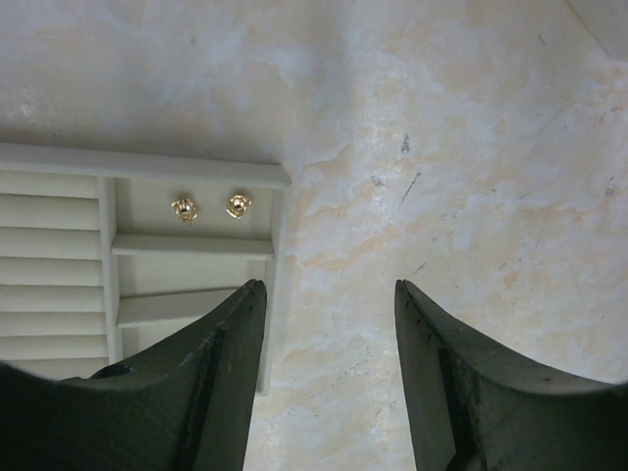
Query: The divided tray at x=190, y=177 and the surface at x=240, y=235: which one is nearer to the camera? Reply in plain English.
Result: Depth-wise, of the divided tray at x=190, y=177 and the surface at x=240, y=235, the nearer is the divided tray at x=190, y=177.
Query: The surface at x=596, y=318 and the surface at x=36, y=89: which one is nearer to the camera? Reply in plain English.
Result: Depth-wise, of the surface at x=596, y=318 and the surface at x=36, y=89, the nearer is the surface at x=36, y=89.
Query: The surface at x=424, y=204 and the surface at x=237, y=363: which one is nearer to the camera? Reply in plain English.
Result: Depth-wise, of the surface at x=424, y=204 and the surface at x=237, y=363, the nearer is the surface at x=237, y=363.
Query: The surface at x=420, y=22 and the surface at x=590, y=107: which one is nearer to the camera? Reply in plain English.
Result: Depth-wise, of the surface at x=420, y=22 and the surface at x=590, y=107, the nearer is the surface at x=420, y=22.
